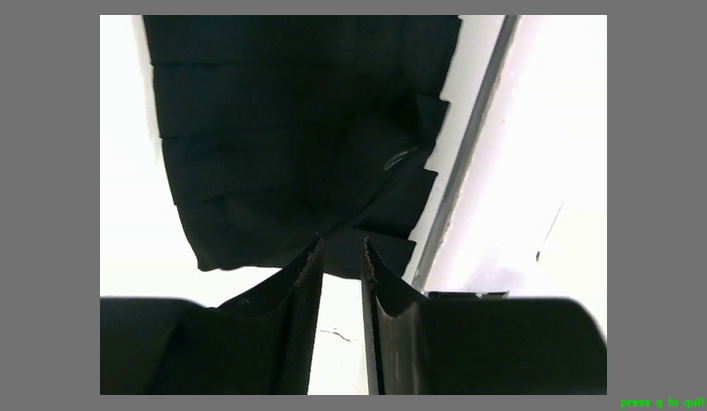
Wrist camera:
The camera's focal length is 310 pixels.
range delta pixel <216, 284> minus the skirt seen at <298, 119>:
37 mm
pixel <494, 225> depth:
337 mm
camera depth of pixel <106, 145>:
211 mm
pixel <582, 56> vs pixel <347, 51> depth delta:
67 mm
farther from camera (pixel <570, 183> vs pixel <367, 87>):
Pixel <570, 183>
